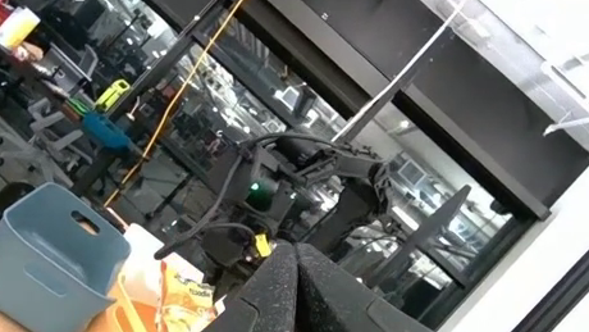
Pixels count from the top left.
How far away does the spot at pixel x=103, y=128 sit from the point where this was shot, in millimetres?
Around 1997 mm.
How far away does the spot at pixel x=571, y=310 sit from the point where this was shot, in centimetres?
Around 77.3 cm.
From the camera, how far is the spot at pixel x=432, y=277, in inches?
Around 145.1 in.
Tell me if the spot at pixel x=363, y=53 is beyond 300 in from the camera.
No.
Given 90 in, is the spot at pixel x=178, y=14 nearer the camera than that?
No.
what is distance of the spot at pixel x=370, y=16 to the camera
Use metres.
Around 3.600 m.
